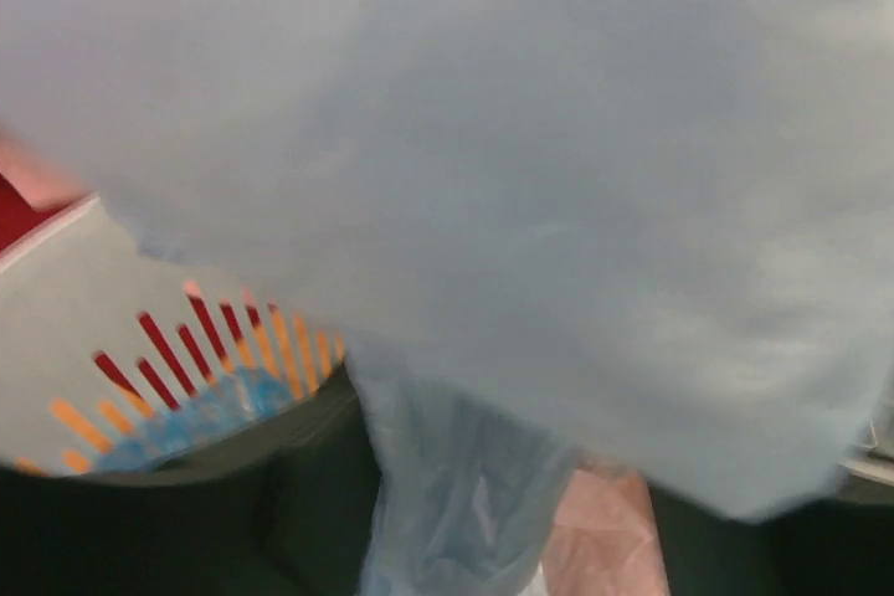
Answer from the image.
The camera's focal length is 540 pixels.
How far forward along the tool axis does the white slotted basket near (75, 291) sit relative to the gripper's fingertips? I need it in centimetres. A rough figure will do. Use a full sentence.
Along where the gripper points, the separation between its tips and the white slotted basket is 6 centimetres.
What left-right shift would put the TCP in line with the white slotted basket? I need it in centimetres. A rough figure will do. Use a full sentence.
The horizontal offset in the image from the tool tip to the white slotted basket is 19 centimetres left.
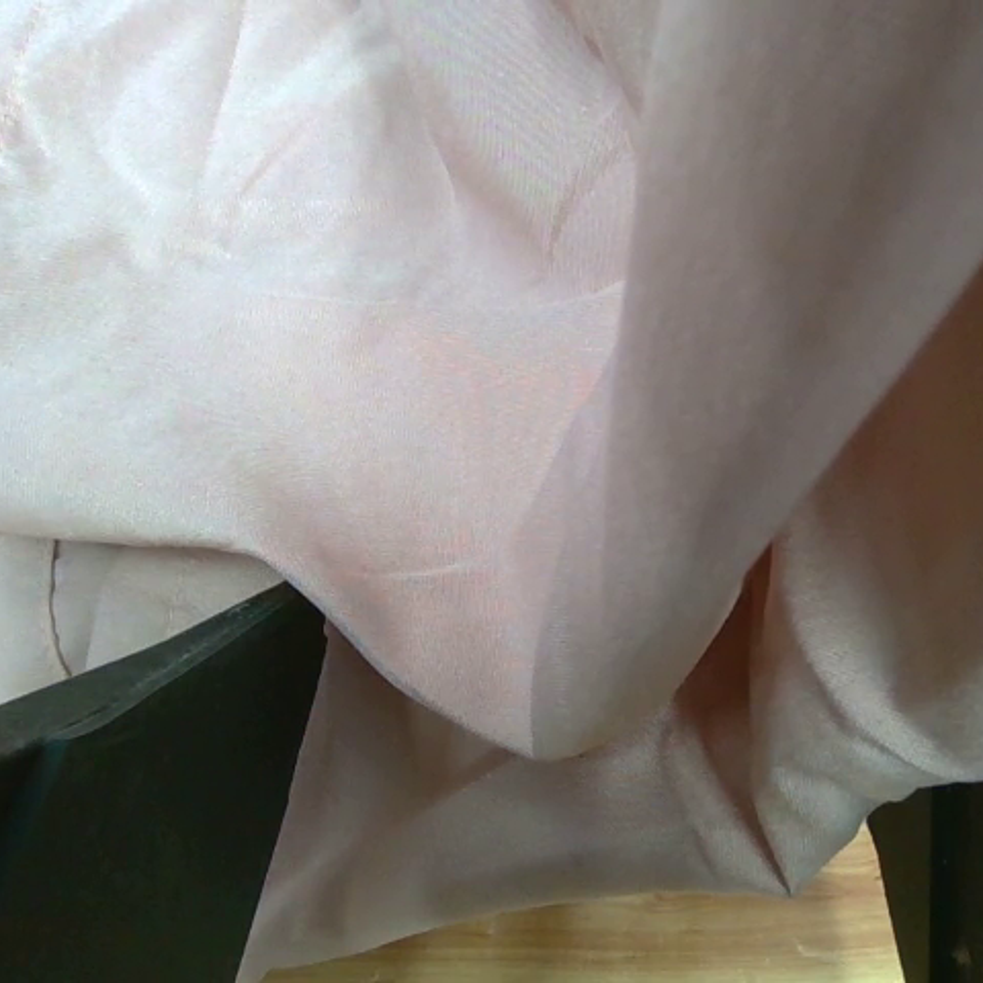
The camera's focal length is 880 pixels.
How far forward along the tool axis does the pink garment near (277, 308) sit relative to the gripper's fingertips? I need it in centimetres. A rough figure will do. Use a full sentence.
Along where the gripper points, the separation between its tips and the pink garment near (277, 308) is 6 centimetres.
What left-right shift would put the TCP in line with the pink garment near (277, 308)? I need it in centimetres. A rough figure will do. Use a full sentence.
The horizontal offset in the image from the tool tip to the pink garment near (277, 308) is 6 centimetres left.
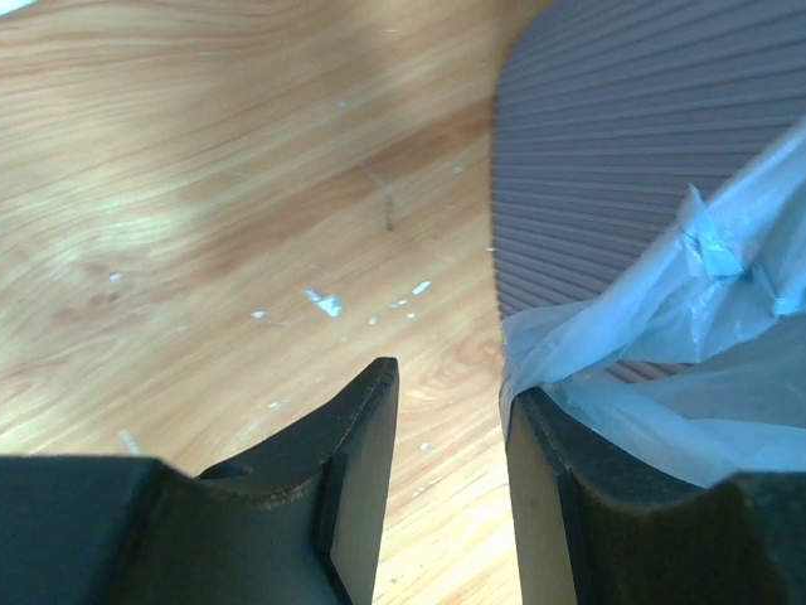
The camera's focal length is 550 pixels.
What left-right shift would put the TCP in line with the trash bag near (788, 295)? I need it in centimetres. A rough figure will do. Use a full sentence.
The horizontal offset in the image from the tool tip to the trash bag is 7 centimetres right.
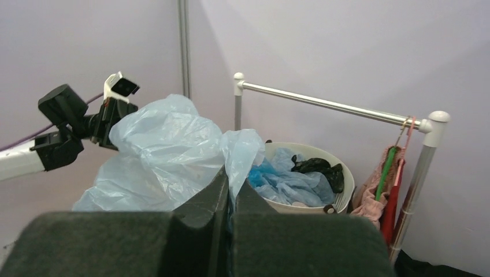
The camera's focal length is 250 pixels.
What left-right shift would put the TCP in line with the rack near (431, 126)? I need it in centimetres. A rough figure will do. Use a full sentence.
The horizontal offset in the image from the tool tip to the rack is 34 centimetres right.
